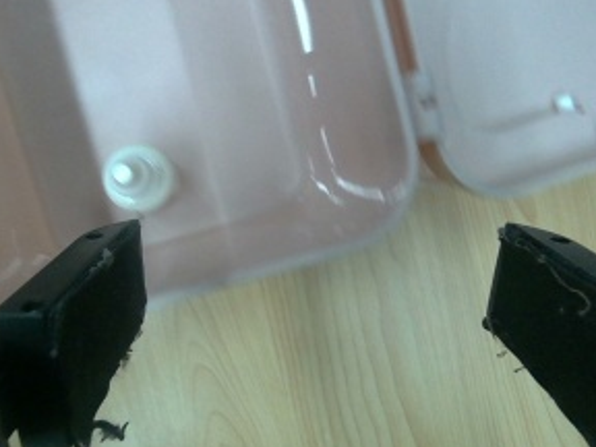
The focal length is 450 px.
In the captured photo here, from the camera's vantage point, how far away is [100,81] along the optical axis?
236mm

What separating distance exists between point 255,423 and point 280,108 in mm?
184

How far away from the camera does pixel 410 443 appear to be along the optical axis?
287 mm

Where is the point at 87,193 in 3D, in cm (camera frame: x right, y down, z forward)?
(-11.4, -1.6, 23.7)

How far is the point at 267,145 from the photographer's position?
10.01 inches

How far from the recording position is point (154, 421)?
0.828 ft

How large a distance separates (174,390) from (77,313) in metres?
0.207

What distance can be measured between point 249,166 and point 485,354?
19.1 centimetres

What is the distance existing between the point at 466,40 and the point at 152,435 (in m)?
0.299

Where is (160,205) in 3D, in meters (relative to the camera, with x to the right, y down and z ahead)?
(-0.076, -0.010, 0.244)

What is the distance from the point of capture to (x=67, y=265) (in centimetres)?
7.3

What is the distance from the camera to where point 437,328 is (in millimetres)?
284

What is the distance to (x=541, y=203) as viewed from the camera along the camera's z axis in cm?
29.2

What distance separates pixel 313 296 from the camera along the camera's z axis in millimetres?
266

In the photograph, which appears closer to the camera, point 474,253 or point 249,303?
point 249,303

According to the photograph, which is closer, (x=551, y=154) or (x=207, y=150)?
(x=207, y=150)

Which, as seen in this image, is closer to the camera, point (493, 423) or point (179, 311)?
point (179, 311)

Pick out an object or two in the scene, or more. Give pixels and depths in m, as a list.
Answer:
- lid (547, 73): 0.290 m
